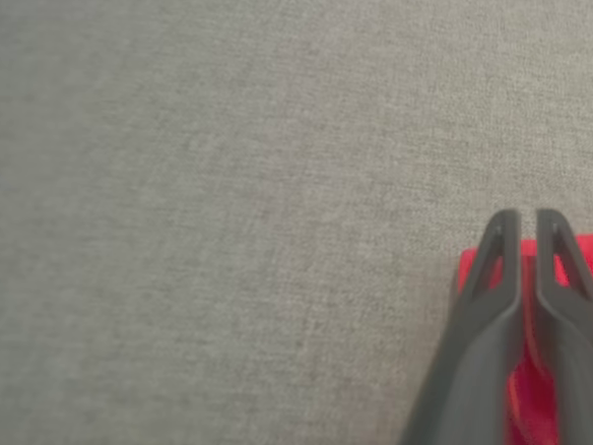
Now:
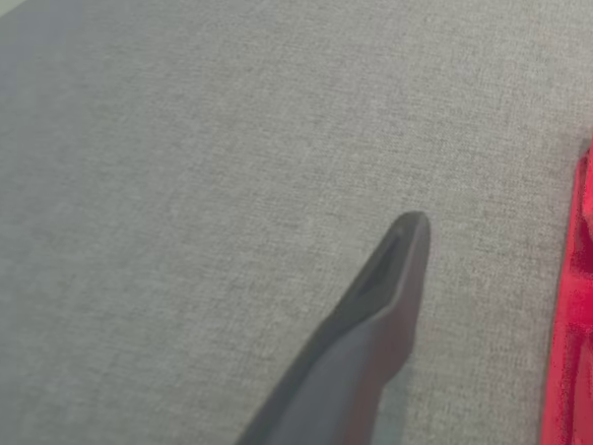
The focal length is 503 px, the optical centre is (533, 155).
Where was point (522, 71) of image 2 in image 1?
[350, 244]
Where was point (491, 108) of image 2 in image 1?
[288, 343]
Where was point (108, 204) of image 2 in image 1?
out of view
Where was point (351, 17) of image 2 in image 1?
[53, 152]
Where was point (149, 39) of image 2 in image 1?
out of view
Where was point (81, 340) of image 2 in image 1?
out of view
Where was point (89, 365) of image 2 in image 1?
out of view
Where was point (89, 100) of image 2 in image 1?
out of view
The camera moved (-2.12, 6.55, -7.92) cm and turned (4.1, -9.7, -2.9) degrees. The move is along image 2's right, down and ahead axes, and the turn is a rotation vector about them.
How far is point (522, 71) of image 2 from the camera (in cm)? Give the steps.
Same point in image 1: (350, 244)
Lens distortion: small
Corrected for the turn = (350, 244) rotated by (-4.1, 9.7, 2.9) degrees = (435, 270)
Shift in y = 270 − 71 = 199 px
Pixels from centre = 270 − 155 = 115 px
Depth = (focal length × move down − pixels from centre × move ahead) / shift = (503 × 6.55 − 115 × (-7.92)) / 199 = (3294.65 − (-910.8)) / 199 = 4205.45 / 199 = 21.1 cm
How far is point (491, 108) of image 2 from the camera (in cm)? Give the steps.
Same point in image 1: (288, 343)
Lens distortion: small
Corrected for the turn = (288, 343) rotated by (-4.1, 9.7, 2.9) degrees = (372, 361)
Shift in y = 361 − 108 = 253 px
Pixels from centre = 361 − 155 = 206 px
Depth = (focal length × move down − pixels from centre × move ahead) / shift = (503 × 6.55 − 206 × (-7.92)) / 253 = (3294.65 − (-1631.52)) / 253 = 4926.17 / 253 = 19.5 cm
